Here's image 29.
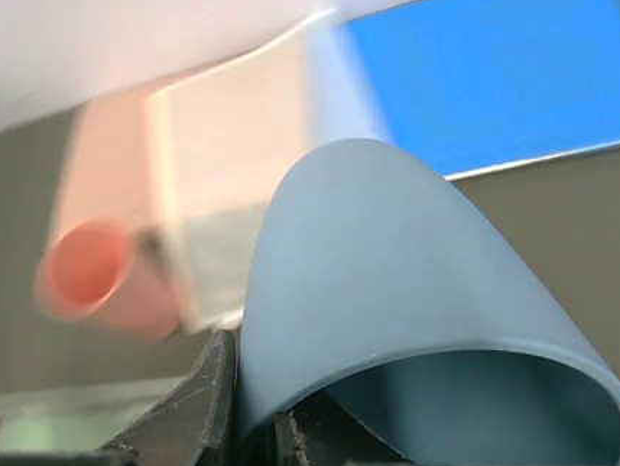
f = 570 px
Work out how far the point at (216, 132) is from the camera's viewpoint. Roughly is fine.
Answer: Approx. 62 cm.
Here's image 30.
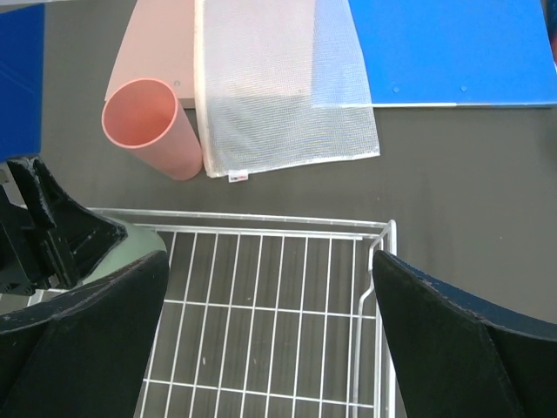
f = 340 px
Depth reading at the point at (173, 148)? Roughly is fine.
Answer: Approx. 39 cm.
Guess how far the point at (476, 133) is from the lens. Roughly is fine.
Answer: Approx. 44 cm.
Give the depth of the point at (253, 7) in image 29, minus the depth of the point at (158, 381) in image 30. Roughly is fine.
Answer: 25 cm.
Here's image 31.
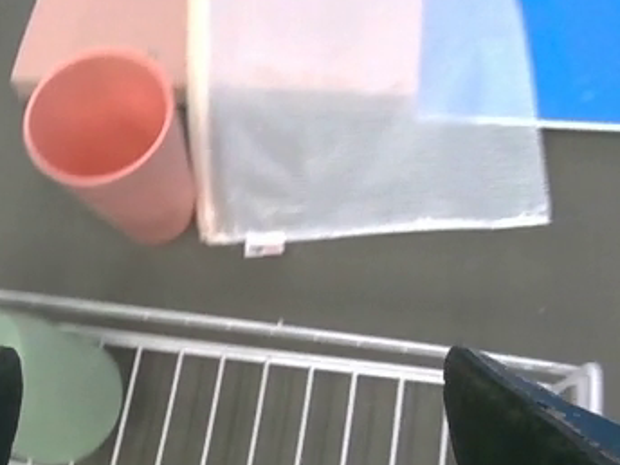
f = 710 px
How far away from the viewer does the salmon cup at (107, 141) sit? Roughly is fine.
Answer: Approx. 46 cm.
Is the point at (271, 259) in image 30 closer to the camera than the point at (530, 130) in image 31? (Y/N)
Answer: Y.
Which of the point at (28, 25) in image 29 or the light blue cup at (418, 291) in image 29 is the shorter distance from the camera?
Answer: The light blue cup at (418, 291) in image 29.
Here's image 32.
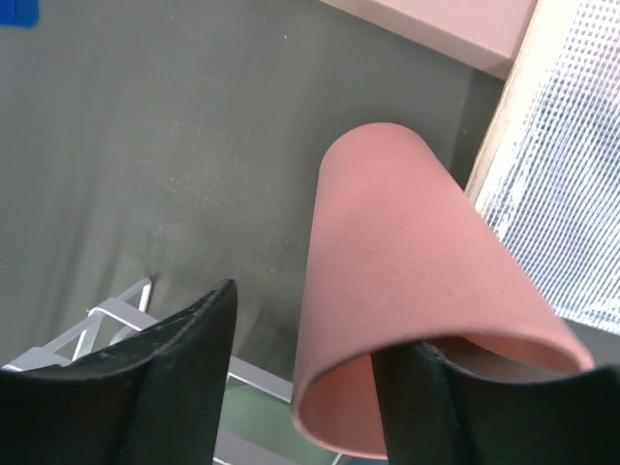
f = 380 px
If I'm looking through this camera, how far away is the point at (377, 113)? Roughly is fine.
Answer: Approx. 21 cm.
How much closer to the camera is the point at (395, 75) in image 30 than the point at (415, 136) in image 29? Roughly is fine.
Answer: 9 cm.
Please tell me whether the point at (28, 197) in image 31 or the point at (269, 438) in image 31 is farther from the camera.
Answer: The point at (28, 197) in image 31.
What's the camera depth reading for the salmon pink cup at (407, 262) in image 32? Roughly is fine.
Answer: Approx. 10 cm.
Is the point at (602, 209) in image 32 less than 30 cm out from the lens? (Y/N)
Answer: Y.
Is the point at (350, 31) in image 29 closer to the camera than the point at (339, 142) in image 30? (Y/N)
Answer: N.
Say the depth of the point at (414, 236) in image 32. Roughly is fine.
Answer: Approx. 11 cm.
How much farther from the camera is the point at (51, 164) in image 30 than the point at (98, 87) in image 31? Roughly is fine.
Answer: 9 cm.
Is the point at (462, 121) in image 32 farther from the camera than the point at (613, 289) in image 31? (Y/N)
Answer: N.
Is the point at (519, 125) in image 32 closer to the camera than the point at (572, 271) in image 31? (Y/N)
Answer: Y.
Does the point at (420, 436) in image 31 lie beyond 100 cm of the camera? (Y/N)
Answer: N.
